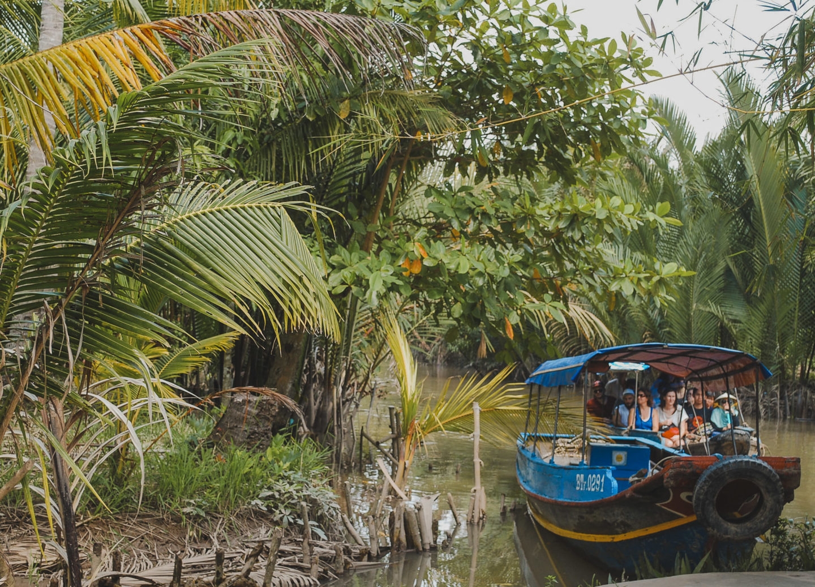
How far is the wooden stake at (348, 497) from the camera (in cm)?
717.2
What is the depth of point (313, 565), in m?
5.691
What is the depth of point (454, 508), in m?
7.738
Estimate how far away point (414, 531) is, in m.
7.016
